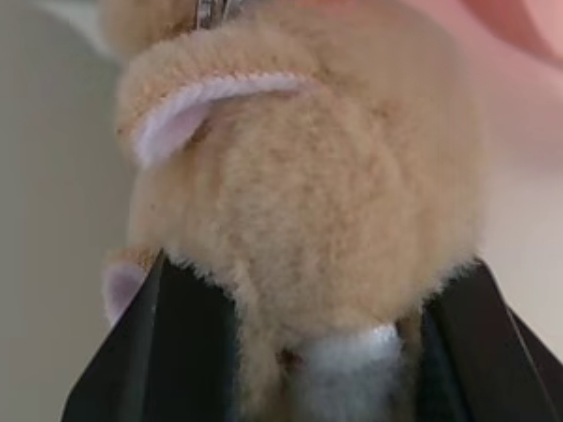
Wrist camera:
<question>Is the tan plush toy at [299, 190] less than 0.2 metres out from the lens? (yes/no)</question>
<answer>Yes</answer>
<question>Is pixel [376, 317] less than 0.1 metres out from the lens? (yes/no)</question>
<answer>Yes</answer>
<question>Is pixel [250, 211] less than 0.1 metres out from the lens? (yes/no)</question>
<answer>Yes</answer>
